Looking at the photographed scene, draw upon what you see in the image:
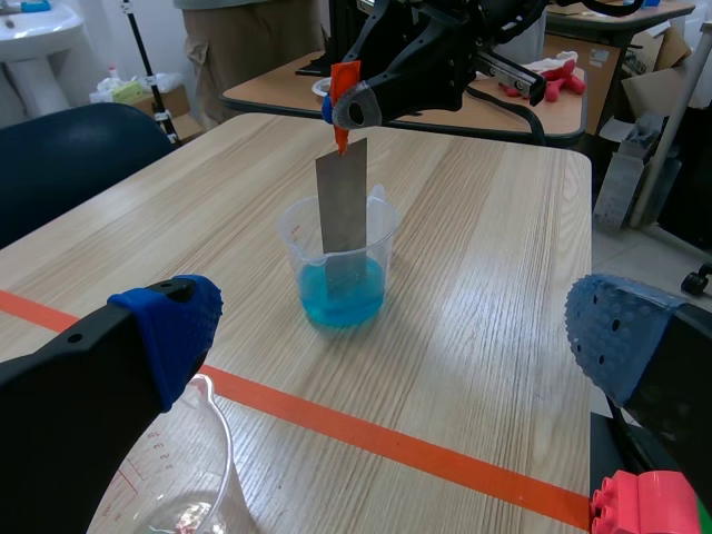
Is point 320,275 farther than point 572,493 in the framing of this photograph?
Yes

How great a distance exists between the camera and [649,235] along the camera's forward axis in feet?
5.80

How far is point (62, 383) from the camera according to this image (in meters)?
0.07

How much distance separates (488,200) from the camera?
52.8 centimetres

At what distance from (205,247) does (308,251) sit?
15.0 centimetres

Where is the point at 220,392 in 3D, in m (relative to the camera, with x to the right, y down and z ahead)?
(-0.102, 0.086, 0.323)

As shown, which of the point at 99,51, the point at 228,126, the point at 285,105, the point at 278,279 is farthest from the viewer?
the point at 99,51

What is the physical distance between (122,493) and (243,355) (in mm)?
128

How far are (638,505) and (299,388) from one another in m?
0.21

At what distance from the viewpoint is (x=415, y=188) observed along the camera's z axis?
56.0cm

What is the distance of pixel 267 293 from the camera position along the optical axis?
40.9 centimetres

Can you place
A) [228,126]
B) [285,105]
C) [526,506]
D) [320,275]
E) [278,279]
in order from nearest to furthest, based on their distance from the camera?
[526,506] → [320,275] → [278,279] → [228,126] → [285,105]

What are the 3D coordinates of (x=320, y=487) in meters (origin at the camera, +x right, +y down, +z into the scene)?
(-0.023, 0.129, 0.265)

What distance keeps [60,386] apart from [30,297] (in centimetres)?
43.7

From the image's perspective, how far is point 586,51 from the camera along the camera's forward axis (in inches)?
60.51

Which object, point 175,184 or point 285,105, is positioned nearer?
point 175,184

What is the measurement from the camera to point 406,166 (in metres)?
0.61

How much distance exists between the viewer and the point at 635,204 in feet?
5.68

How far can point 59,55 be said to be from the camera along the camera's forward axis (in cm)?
204.3

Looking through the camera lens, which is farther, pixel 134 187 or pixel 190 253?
pixel 134 187

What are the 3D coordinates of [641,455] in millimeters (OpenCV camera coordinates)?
(175, 112, 268)

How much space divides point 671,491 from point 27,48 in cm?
255.4

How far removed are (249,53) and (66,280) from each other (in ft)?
3.03
